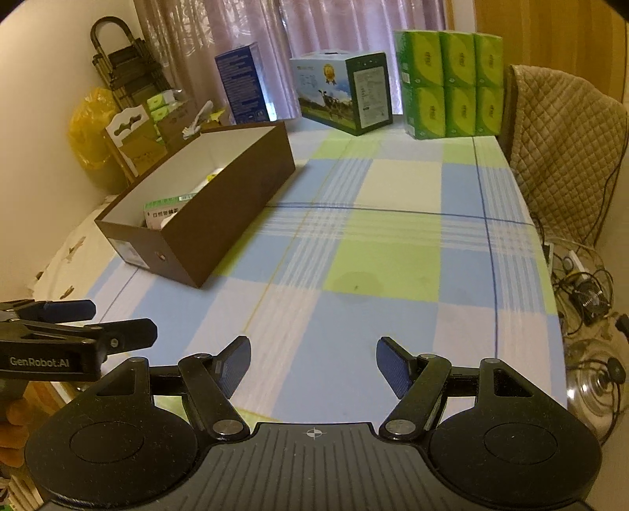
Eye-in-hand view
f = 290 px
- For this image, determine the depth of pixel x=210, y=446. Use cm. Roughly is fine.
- 5 cm
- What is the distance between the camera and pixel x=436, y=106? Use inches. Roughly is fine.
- 21 in
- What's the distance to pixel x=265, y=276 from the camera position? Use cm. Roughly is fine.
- 42 cm
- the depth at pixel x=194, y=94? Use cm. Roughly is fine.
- 164 cm
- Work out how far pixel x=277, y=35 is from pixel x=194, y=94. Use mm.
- 752 mm
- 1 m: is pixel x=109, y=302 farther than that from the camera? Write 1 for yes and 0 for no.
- 0
